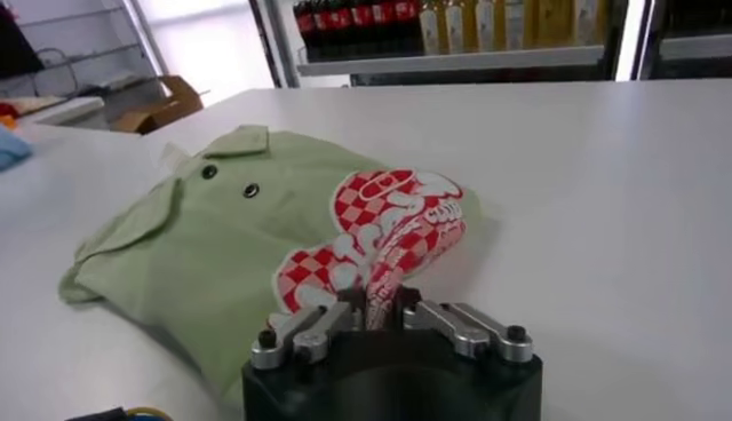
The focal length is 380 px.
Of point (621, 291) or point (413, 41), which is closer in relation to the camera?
point (621, 291)

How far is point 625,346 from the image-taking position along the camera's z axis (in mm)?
187

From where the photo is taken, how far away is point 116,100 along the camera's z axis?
263.0cm

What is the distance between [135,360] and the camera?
223mm

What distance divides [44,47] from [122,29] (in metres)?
0.480

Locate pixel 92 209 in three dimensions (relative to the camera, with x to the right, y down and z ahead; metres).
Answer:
(-0.326, -0.006, 0.441)

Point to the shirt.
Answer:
[219, 236]

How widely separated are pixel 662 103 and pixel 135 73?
3.240 meters

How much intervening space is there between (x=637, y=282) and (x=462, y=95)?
35.5 cm

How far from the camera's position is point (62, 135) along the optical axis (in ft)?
2.556

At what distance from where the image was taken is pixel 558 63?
86.8 cm

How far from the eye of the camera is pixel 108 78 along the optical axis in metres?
2.660

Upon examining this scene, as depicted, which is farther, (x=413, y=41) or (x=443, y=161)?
(x=413, y=41)

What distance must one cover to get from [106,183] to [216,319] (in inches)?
15.66

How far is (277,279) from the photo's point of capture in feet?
0.787

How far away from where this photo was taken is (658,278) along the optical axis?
0.704 feet

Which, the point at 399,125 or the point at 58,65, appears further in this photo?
the point at 58,65

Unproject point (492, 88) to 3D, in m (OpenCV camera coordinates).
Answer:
(0.165, -0.170, 0.509)
